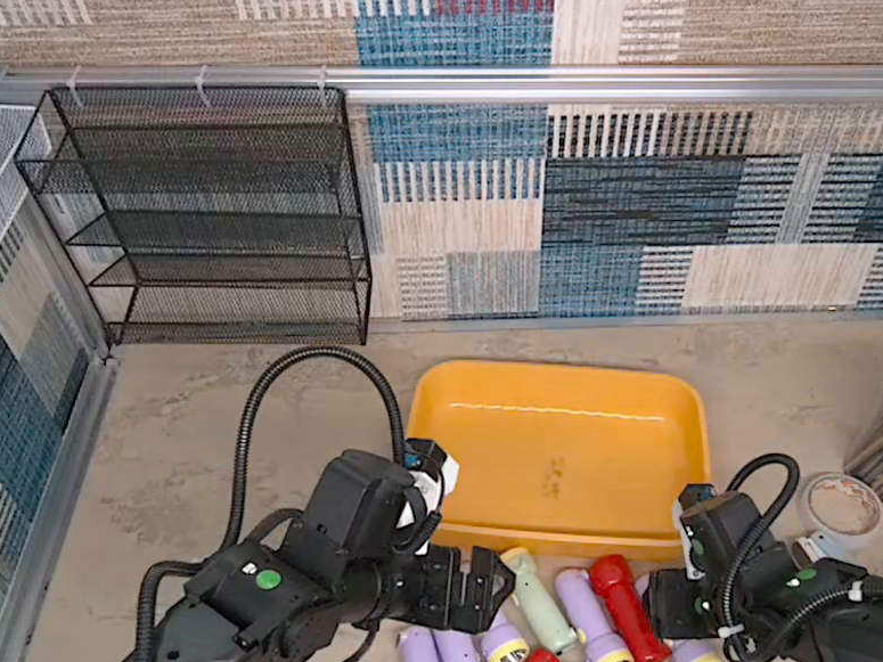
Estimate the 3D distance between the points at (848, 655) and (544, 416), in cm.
55.9
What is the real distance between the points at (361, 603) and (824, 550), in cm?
57.8
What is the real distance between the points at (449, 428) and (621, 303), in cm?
33.6
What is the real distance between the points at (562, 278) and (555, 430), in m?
0.230
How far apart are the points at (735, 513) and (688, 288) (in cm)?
58.2
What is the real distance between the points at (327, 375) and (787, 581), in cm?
70.1
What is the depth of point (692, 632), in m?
0.816
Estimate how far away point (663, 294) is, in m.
1.243
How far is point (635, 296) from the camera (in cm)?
124.4
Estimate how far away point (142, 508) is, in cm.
104.8
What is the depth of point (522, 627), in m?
0.922
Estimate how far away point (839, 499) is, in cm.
103.4
